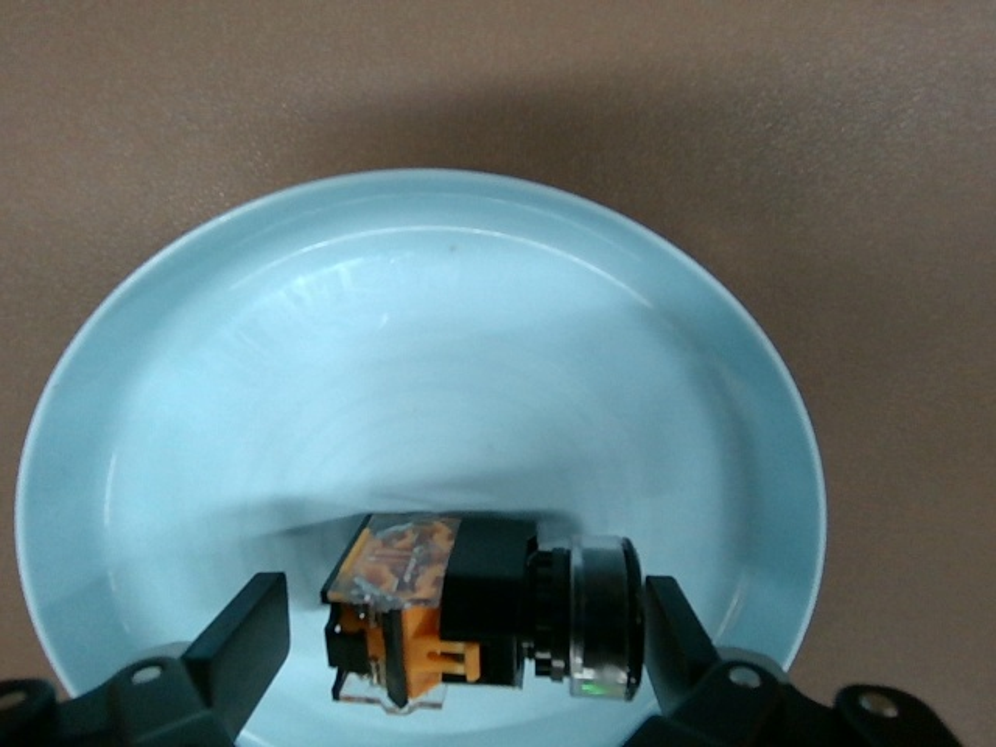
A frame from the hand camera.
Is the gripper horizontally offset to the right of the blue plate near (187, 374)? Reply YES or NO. YES
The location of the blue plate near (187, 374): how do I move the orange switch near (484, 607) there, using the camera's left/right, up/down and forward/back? left by 7 centimetres; up by 5 centimetres; forward by 1 centimetre
